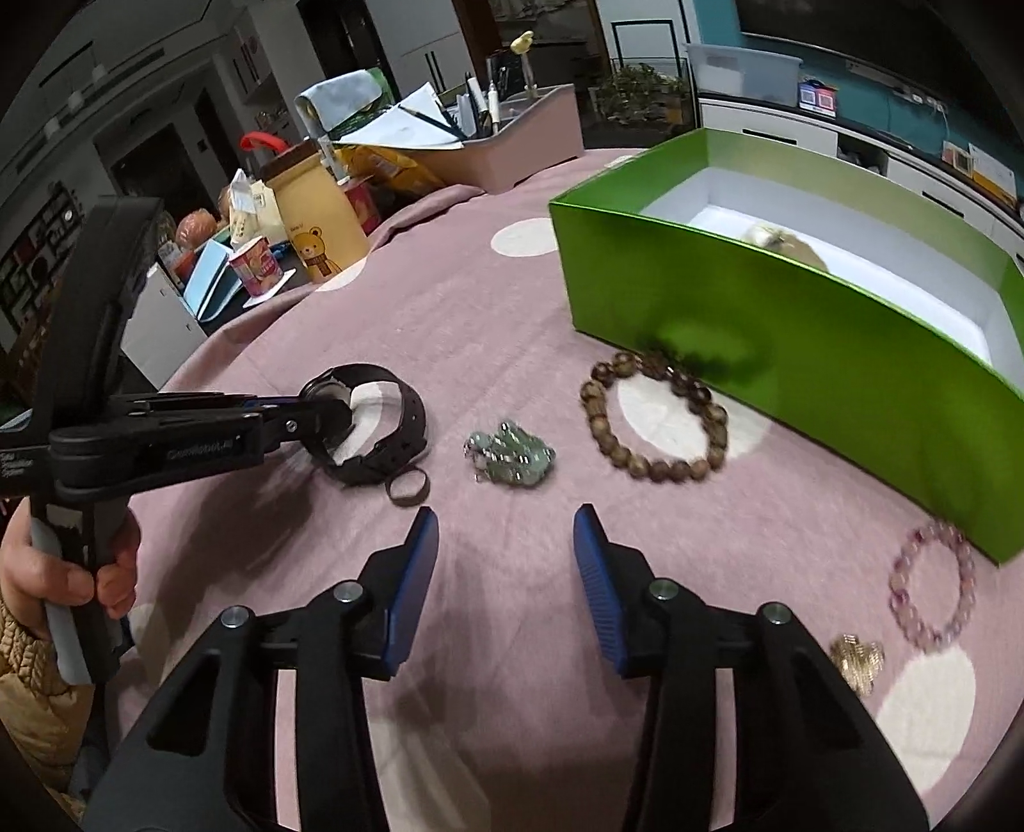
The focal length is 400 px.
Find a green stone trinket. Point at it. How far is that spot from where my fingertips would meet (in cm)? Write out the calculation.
Where the fingertips would meet: at (509, 524), depth ≈ 12.9 cm
Green stone trinket: at (512, 454), depth ≈ 15.2 cm
Forward = object depth − fingertip depth = 15.2 − 12.9 = 2.3 cm
Right of the fingertips ≈ 0.1 cm
Down from the fingertips ≈ -2.1 cm
Distance = √(forward² + right² + down²) = √(2.3² + 0.1² + (-2.1)²) = 3.1 cm
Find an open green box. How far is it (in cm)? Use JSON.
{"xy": [768, 319], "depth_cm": 11.3}
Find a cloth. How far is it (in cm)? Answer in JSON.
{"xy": [512, 640], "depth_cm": 11.7}
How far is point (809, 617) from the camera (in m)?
0.090
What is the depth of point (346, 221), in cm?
31.7
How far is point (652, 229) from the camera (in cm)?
12.5
